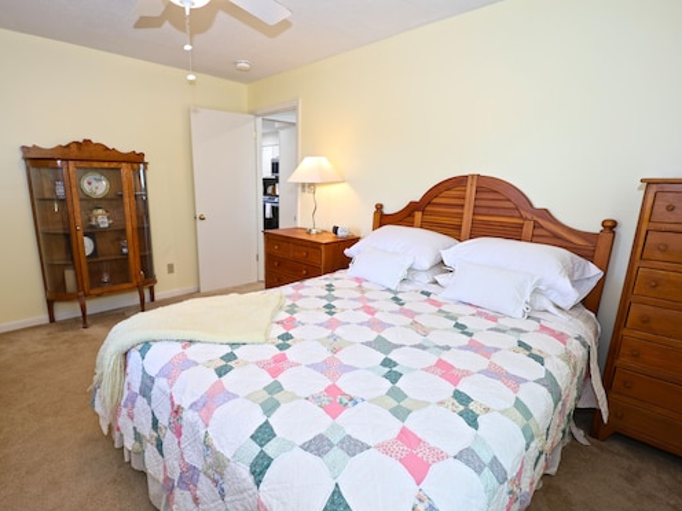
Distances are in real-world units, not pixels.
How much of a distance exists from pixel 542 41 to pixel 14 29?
376 cm

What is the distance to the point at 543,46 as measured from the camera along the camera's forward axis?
2.28m

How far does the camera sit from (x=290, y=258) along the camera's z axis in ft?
10.5

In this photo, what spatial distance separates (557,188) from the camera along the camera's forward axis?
2.33 metres

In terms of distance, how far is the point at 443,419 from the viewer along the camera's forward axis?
1.04m

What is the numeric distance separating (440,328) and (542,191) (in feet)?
4.25

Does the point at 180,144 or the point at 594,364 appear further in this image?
the point at 180,144

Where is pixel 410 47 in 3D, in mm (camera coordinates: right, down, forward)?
(500, -1567, 2787)

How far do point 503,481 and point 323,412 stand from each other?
0.50 m

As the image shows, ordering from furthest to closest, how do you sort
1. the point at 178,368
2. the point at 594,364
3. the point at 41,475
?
the point at 594,364 → the point at 41,475 → the point at 178,368

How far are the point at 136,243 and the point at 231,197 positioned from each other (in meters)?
1.24

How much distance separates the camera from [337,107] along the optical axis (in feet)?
10.9

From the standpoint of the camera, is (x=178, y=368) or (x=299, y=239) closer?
(x=178, y=368)

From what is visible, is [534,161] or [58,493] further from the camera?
[534,161]

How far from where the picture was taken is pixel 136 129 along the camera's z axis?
336 centimetres

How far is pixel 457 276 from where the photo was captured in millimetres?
2129

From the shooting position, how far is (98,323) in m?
3.08

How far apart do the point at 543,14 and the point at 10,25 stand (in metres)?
3.68

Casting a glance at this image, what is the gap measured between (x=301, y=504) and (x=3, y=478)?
5.40 feet

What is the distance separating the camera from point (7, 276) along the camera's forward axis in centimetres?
277

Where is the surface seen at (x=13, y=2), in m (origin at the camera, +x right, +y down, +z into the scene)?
(-2.12, -1.64, 2.10)

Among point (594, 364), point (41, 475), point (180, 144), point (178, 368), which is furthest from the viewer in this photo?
point (180, 144)

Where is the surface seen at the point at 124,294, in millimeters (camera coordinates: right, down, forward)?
(-2285, 412, 3507)
